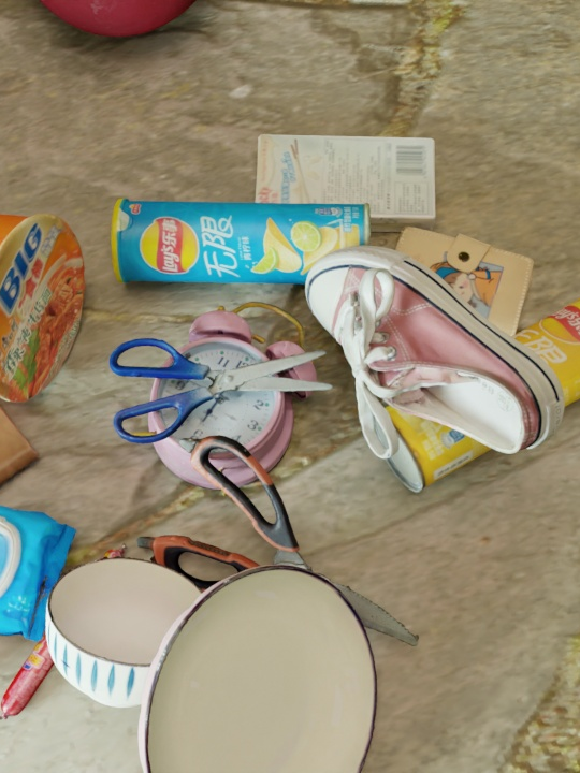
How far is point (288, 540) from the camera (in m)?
0.711
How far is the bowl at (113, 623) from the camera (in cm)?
69.5
